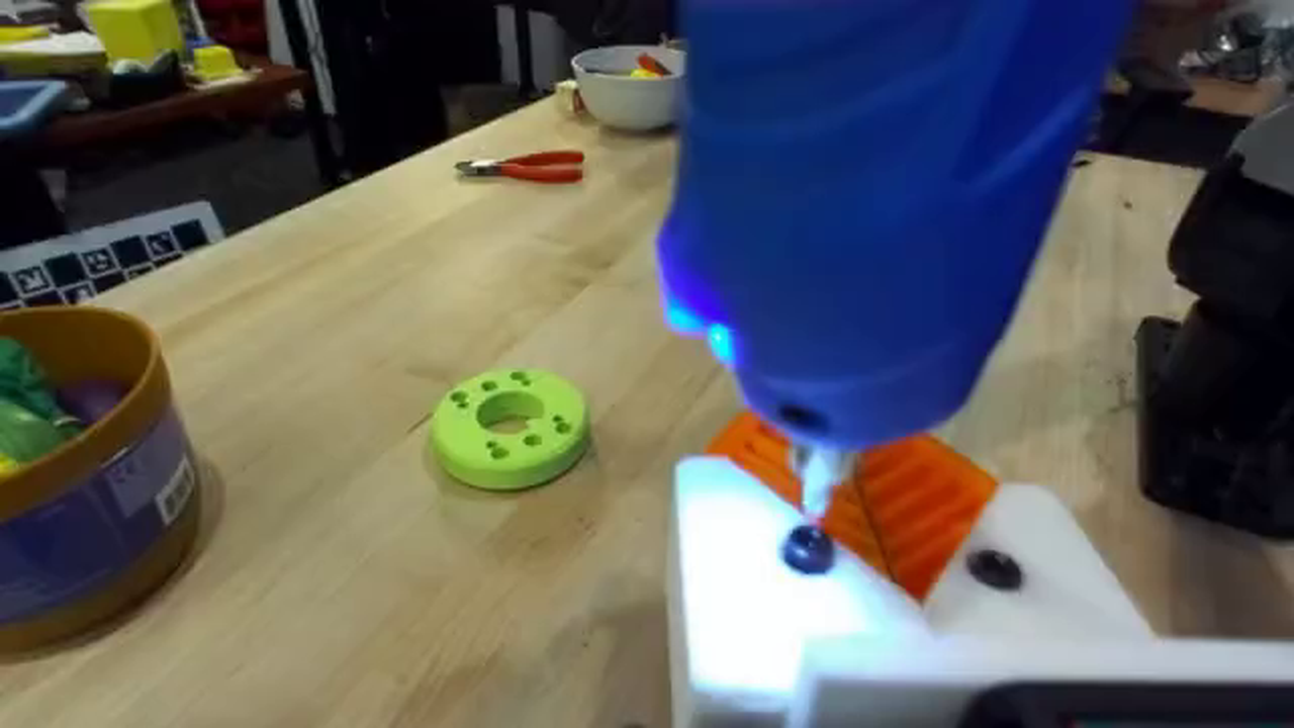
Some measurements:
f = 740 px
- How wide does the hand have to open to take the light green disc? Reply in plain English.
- Measured across, the light green disc comes to 8.9cm.
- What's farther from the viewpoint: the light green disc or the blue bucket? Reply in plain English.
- Comparing how far the light green disc and the blue bucket are from the camera, the farther is the light green disc.
